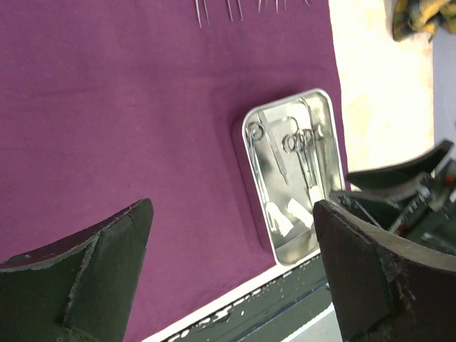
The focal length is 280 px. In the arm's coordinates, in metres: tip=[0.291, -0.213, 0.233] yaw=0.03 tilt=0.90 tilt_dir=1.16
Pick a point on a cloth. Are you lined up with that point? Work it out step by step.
Cloth: pixel (124, 96)
Going straight down, the gripper lands at: (152, 175)
Gap right in the picture ≈ -0.030 m
Gap up in the picture ≈ 0.093 m
Picture right, in the arm's axes = (cos(yaw), sin(yaw)) = (cos(0.03), sin(0.03)) = (1.000, 0.030)
Picture up, in the arm's axes = (-sin(yaw), cos(yaw)) = (-0.030, 1.000)
Move = gap right × picture right + gap up × picture up = -0.030 × (1.000, 0.030) + 0.093 × (-0.030, 1.000) = (-0.033, 0.092) m
Target = tip + move = (0.291, -0.213) + (-0.033, 0.092) = (0.258, -0.121) m
Length of the move = √((-0.033)² + 0.092²) = 0.098 m
Lined up (within 0.02 m)? 0.098 ≥ 0.02, so no
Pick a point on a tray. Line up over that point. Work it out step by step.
Tray: pixel (290, 133)
Going straight down, the gripper lands at: (152, 175)
Gap right in the picture ≈ 0.214 m
Gap up in the picture ≈ 0.056 m
Picture right, in the arm's axes = (cos(yaw), sin(yaw)) = (cos(0.03), sin(0.03)) = (1.000, 0.030)
Picture up, in the arm's axes = (-sin(yaw), cos(yaw)) = (-0.030, 1.000)
Move = gap right × picture right + gap up × picture up = 0.214 × (1.000, 0.030) + 0.056 × (-0.030, 1.000) = (0.212, 0.062) m
Target = tip + move = (0.291, -0.213) + (0.212, 0.062) = (0.503, -0.151) m
Length of the move = √(0.212² + 0.062²) = 0.221 m
Lined up before moving (within 0.02 m)? 0.221 ≥ 0.02, so no
